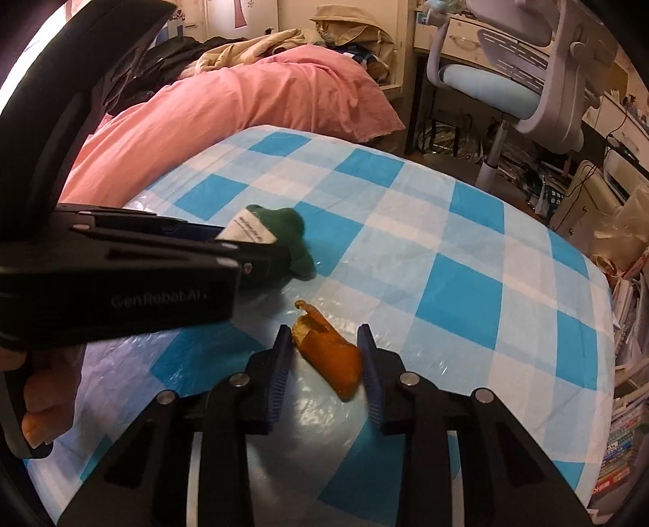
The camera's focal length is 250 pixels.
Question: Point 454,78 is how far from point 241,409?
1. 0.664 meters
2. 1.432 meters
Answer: 1

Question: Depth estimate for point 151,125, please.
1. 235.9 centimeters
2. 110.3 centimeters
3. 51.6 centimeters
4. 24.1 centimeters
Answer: 4

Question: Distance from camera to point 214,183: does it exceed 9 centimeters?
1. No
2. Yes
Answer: 2

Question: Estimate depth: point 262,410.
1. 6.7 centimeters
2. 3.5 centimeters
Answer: 1

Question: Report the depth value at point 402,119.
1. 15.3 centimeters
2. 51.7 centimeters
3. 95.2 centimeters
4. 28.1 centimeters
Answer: 3

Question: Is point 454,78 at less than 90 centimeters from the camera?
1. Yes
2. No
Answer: 1

